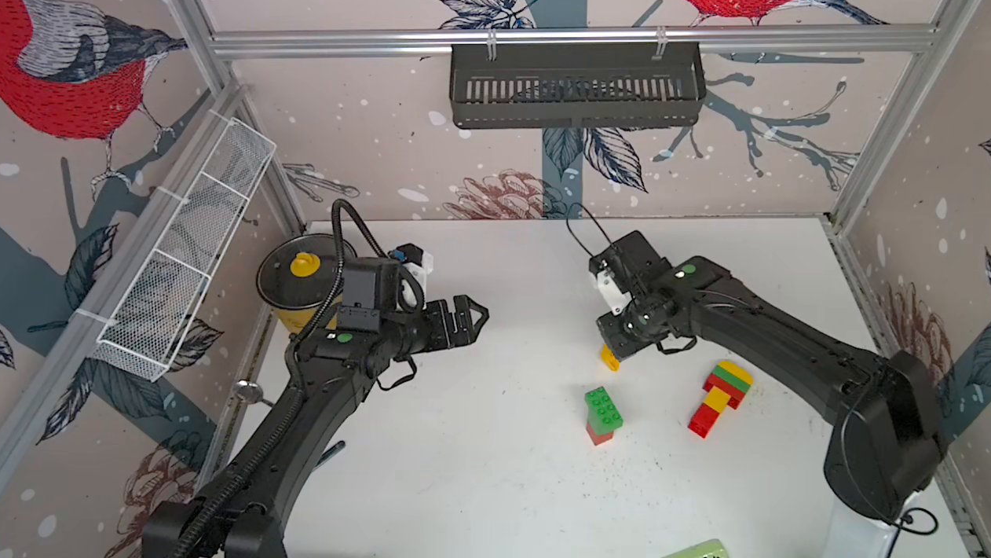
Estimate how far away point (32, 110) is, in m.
0.65
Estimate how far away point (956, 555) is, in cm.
83.2
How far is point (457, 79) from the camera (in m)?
0.95
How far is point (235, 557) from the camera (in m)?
0.41
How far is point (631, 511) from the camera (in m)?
0.86
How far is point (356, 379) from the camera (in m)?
0.58
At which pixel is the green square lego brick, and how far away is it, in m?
(601, 424), 0.847 m
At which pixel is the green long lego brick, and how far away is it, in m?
(740, 384), 0.955 m
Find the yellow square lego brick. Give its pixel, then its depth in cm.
(716, 398), 94.8 cm
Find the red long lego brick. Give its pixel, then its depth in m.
(735, 395), 0.939 m
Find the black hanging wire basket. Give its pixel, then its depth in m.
(548, 84), 1.080 m
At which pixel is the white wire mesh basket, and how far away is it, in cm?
(188, 234), 91.9 cm
